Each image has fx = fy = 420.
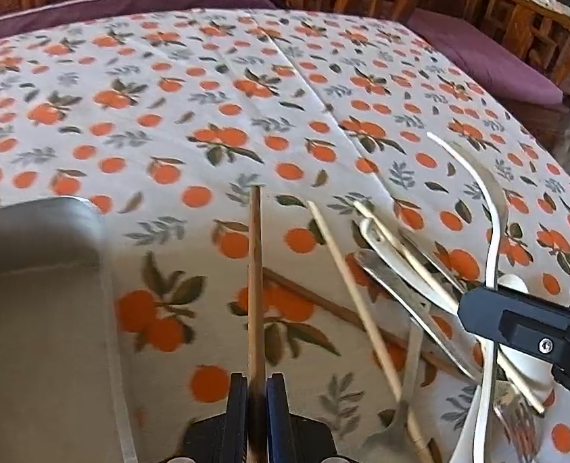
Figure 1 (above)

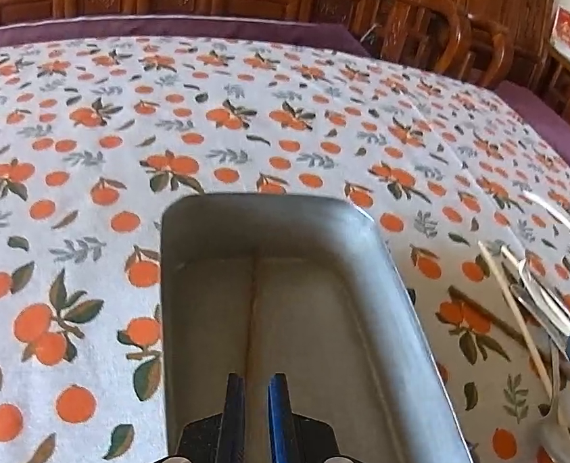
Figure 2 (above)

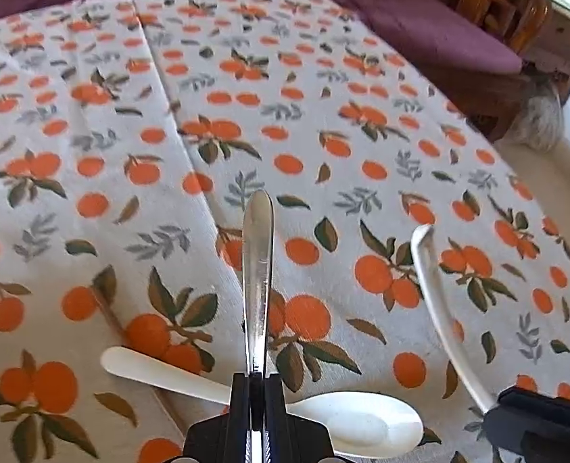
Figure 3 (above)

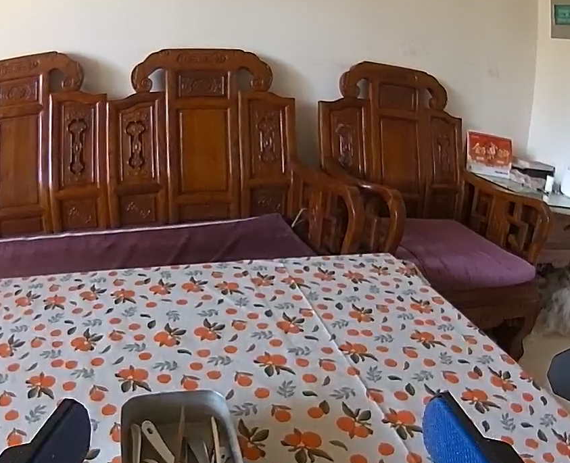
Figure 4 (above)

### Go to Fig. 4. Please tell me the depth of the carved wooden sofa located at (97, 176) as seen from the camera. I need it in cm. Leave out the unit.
139.4

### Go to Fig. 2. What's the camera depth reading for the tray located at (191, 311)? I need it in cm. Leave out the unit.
23.3

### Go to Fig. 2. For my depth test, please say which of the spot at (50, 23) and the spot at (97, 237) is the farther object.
spot at (50, 23)

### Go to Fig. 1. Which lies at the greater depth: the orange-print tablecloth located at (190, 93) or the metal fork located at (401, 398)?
orange-print tablecloth

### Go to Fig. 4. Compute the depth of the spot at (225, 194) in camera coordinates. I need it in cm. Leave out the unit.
153.4

